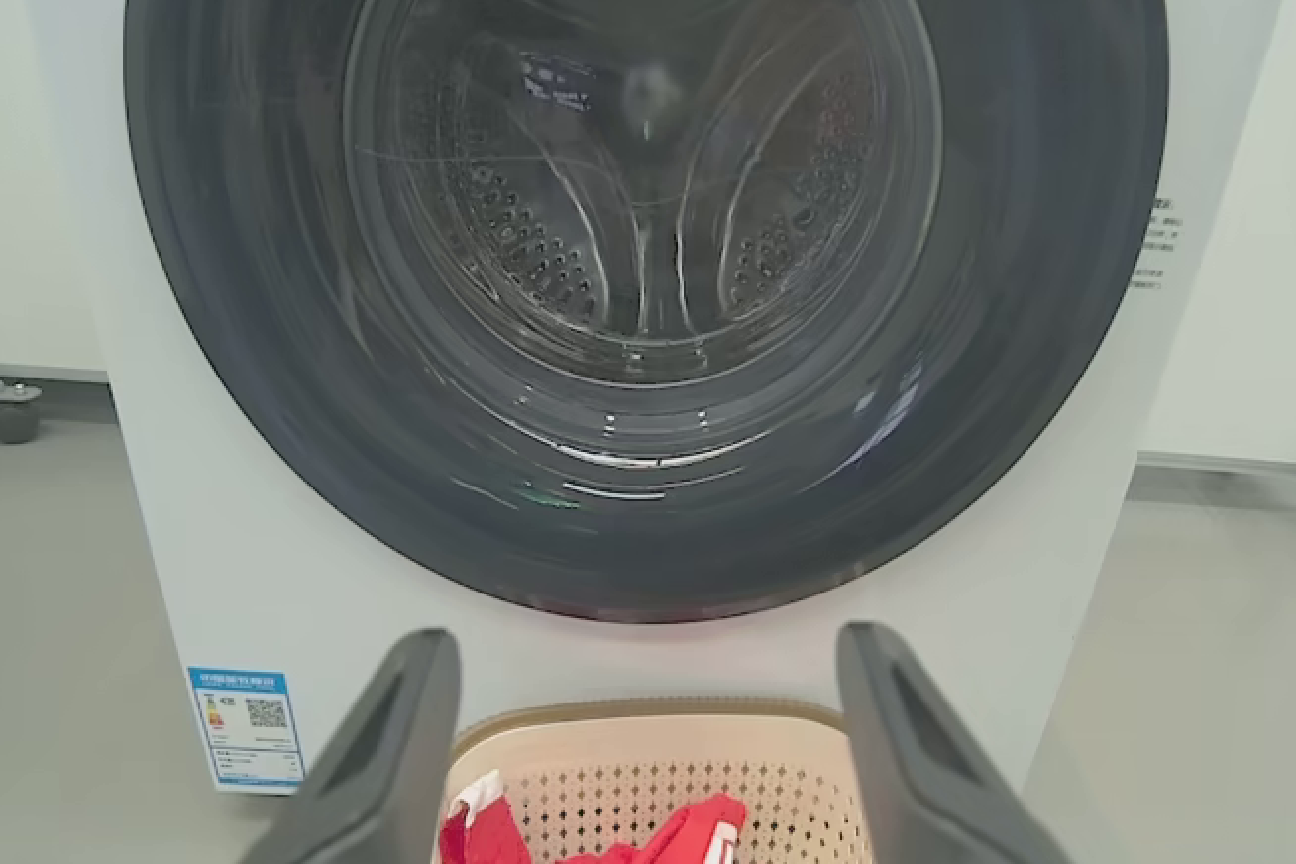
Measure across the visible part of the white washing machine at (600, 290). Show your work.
True span ≈ 60.3 cm
Opposite edges: (94, 290), (1184, 290)
Apparent span = 1184 - 94 = 1090 px
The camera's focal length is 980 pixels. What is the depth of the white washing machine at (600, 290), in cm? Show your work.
Depth = focal length * true span / apparent span = 980 * 60.3 / 1090 = 54.2 cm
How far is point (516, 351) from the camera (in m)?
0.565
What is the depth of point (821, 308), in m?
0.545
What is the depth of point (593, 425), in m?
0.576
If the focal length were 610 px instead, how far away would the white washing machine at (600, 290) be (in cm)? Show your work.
Depth = focal length * true span / apparent span = 610 * 60.3 / 1090 = 33.7 cm
